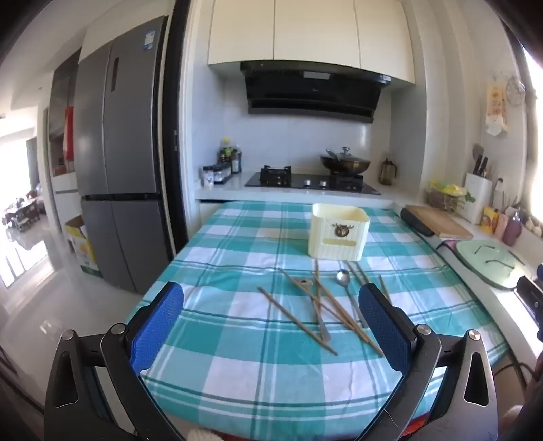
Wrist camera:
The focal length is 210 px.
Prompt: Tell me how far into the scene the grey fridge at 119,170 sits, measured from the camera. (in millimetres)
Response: 950 mm from the camera.

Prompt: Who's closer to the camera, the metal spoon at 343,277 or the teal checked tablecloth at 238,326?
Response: The teal checked tablecloth.

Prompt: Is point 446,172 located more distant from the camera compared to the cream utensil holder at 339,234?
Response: yes

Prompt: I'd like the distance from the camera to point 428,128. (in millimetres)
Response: I'd estimate 837 mm.

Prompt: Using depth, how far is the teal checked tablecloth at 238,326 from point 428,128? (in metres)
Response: It's about 1.296 m.

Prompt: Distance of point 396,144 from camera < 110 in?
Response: yes

